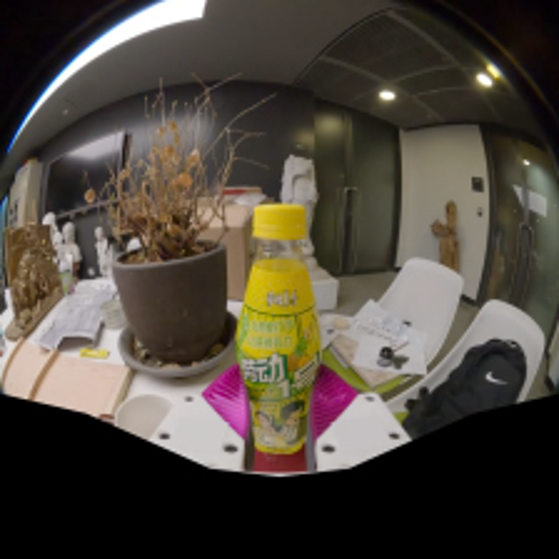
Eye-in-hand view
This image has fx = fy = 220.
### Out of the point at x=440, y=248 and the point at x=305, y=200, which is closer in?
The point at x=305, y=200.

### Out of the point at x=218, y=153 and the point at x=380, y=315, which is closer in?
The point at x=380, y=315.

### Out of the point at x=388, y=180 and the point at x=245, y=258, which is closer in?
The point at x=245, y=258.

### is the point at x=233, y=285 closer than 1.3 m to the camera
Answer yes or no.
Yes.

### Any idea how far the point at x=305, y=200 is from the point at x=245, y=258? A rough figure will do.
1.6 m.

